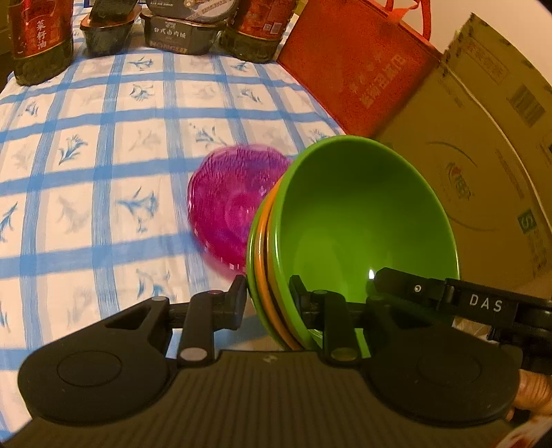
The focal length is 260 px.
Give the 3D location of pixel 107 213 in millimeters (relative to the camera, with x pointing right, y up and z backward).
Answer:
(-204, 6, -278)

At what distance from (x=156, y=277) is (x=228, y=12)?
1.725 ft

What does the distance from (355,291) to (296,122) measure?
1.276ft

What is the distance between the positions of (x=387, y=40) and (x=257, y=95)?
0.951 ft

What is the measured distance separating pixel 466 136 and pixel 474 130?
19 millimetres

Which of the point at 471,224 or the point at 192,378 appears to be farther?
the point at 471,224

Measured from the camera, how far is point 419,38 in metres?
0.313

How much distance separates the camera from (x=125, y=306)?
0.792 feet

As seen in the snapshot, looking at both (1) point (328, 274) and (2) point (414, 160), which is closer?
(1) point (328, 274)

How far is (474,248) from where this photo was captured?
0.326 metres

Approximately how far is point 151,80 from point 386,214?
18.53 inches

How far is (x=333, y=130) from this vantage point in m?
0.519

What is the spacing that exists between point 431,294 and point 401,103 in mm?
440

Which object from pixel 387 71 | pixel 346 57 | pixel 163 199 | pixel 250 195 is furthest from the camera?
pixel 346 57

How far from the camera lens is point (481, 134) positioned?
0.289 meters

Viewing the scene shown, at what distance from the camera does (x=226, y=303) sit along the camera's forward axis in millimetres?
102

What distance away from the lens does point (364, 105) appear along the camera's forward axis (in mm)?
473

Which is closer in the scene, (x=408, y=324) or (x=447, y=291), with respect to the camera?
(x=408, y=324)

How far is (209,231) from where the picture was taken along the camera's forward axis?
0.286m

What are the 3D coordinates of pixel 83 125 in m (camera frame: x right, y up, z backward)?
(-0.299, 0.149, -0.315)

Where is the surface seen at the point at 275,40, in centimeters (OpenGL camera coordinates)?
(1.4, 43.4, -52.1)

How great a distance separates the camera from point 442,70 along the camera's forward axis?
326 millimetres

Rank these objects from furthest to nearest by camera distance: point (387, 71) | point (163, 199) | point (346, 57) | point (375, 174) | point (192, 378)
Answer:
1. point (346, 57)
2. point (387, 71)
3. point (163, 199)
4. point (375, 174)
5. point (192, 378)
